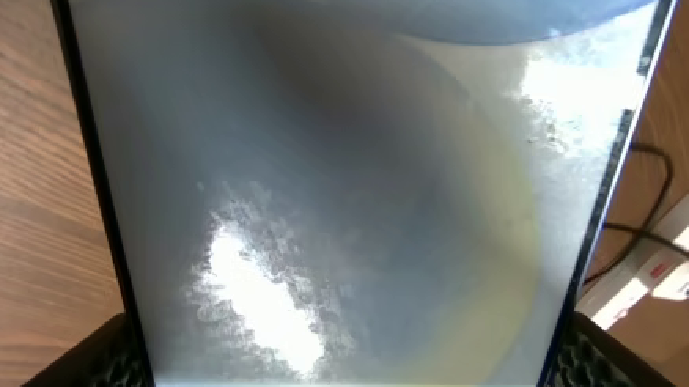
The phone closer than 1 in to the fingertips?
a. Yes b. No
b
